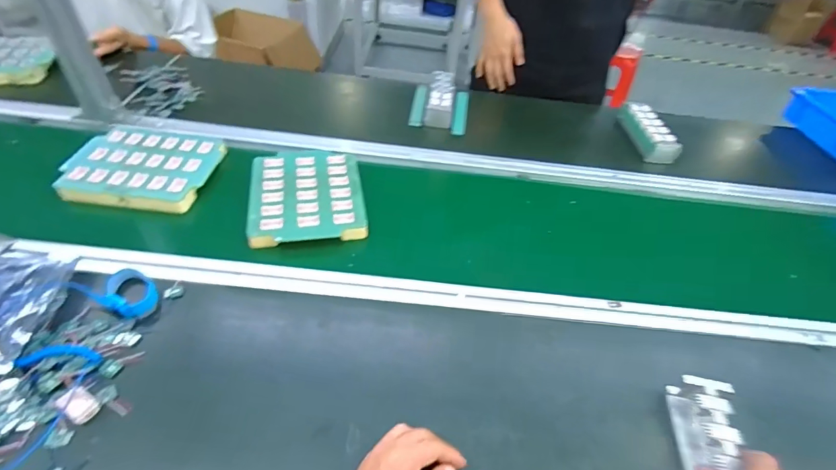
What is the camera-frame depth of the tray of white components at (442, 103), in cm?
98.1
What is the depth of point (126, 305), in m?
0.527
